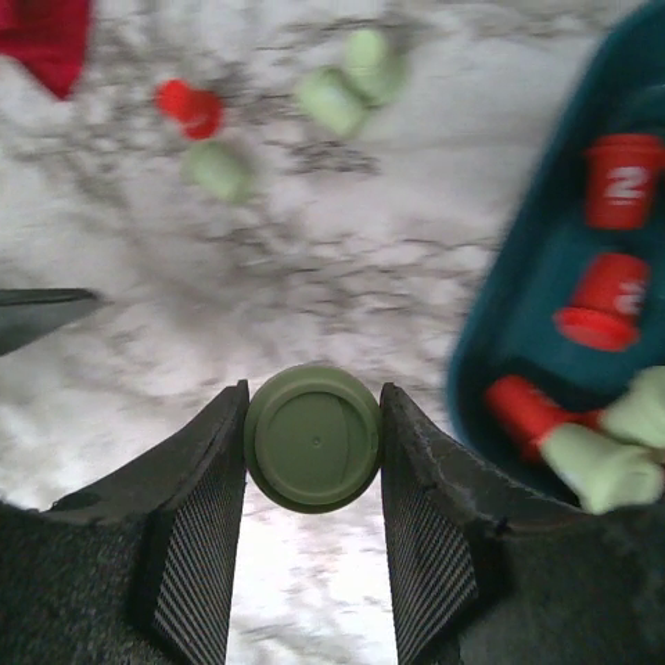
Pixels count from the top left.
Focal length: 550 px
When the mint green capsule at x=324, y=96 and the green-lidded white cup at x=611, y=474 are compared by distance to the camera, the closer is the green-lidded white cup.
